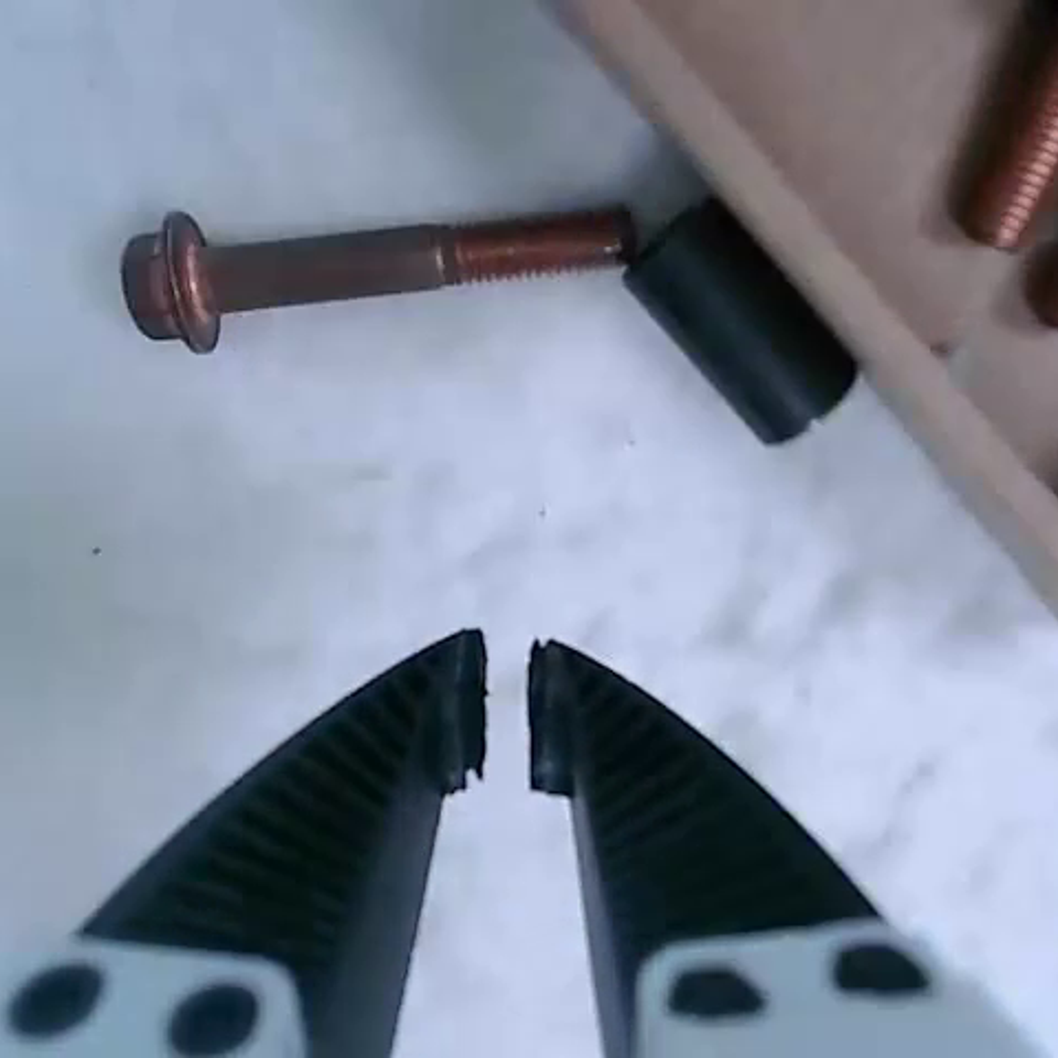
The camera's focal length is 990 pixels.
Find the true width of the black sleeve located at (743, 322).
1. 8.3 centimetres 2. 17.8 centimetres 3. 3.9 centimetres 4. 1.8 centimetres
4

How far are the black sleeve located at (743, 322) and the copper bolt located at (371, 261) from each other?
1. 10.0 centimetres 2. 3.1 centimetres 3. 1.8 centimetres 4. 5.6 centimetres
4

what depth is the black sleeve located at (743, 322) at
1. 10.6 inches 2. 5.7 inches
2

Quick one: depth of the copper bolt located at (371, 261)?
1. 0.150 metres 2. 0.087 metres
1

